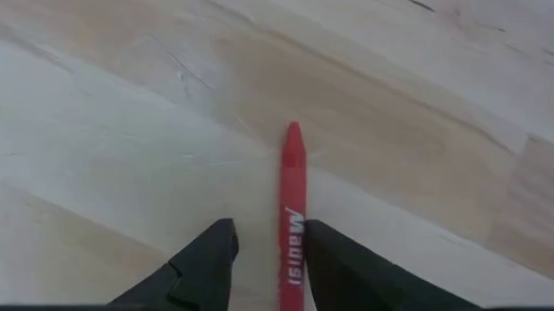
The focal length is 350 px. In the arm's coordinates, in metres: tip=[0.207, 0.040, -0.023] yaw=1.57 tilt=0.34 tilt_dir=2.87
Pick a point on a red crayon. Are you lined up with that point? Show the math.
Red crayon: pixel (289, 236)
Where the gripper would land: (268, 232)
Error right in the image ≈ 0.006 m
Error up in the image ≈ 0.000 m
Image right, in the arm's axes = (cos(yaw), sin(yaw)) = (cos(1.57), sin(1.57)) = (0.001, 1.000)
Image up, in the arm's axes = (-sin(yaw), cos(yaw)) = (-1.000, 0.001)
Move = error right × image right + error up × image up = 0.006 × (0.001, 1.000) + 0.000 × (-1.000, 0.001) = (0.000, 0.006) m
Target = tip + move = (0.207, 0.040) + (0.000, 0.006) = (0.207, 0.046) m
Length of the move = √(0.000² + 0.006²) = 0.006 m
Lined up (within 0.02 m)? 0.006 < 0.02, so yes
